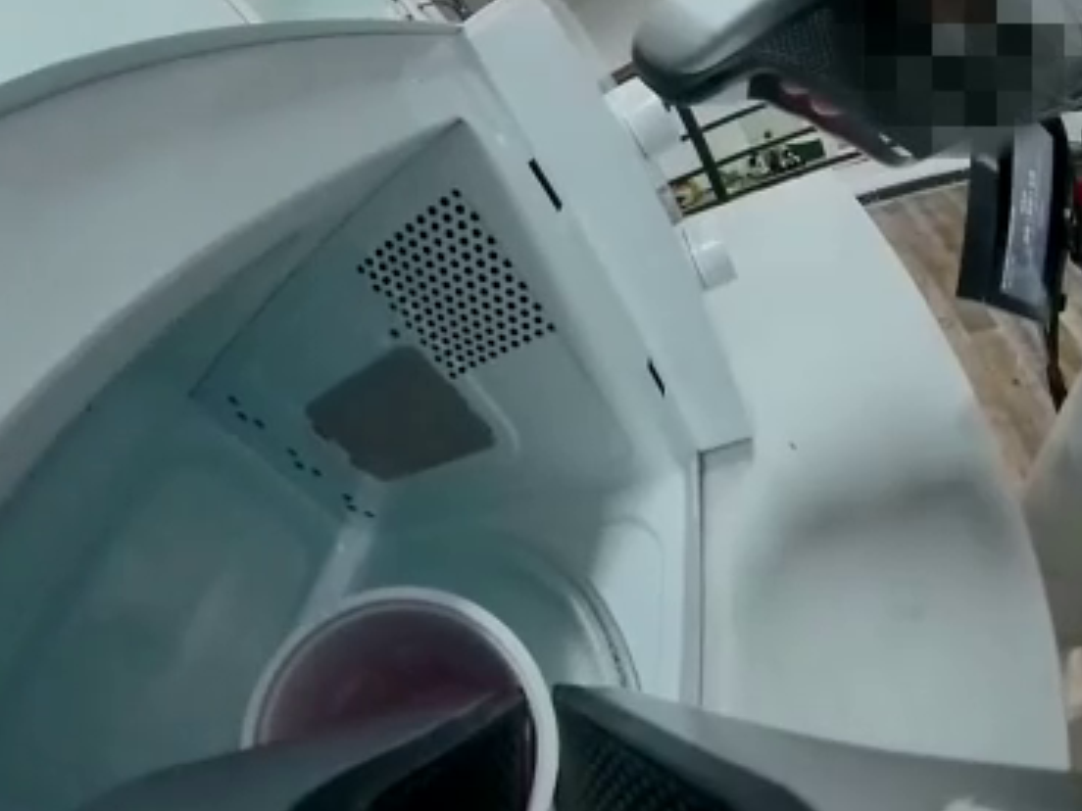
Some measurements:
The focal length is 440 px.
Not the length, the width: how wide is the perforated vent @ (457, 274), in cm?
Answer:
6 centimetres
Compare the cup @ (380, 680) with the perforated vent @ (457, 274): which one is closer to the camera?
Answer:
The cup
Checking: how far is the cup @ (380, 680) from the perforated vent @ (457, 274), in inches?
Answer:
6 inches
